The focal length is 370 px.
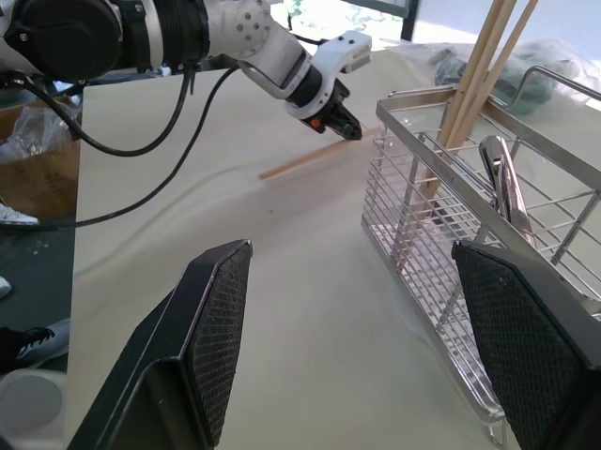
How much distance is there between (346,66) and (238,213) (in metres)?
0.192

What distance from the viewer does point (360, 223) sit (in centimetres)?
38.4

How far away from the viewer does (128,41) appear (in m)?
0.265

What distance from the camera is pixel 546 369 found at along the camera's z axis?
0.204 ft

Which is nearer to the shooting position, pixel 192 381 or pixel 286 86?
pixel 192 381

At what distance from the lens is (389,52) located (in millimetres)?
766

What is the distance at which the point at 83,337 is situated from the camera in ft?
0.936

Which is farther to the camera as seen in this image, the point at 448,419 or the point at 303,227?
the point at 303,227

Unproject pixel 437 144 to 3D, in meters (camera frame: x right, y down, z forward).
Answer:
(0.085, -0.048, 0.222)

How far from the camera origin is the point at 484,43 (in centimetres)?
25.6

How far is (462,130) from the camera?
28.3 centimetres

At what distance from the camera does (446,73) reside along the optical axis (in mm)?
553

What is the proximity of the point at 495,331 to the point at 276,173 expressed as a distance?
38.5 cm

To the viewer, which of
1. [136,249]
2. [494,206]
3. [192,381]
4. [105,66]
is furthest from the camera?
[136,249]

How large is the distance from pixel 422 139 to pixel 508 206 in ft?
0.293

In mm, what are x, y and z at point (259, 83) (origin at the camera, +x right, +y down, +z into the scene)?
(-35, -137, 358)

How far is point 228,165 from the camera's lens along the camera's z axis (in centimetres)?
45.8

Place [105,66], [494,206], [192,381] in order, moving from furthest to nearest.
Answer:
[105,66] → [494,206] → [192,381]

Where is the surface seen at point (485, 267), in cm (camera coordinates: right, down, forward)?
(4.3, 1.0, 8.4)

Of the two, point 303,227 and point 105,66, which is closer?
point 105,66

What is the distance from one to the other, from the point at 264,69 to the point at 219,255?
299mm

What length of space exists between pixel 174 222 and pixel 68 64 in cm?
17.5
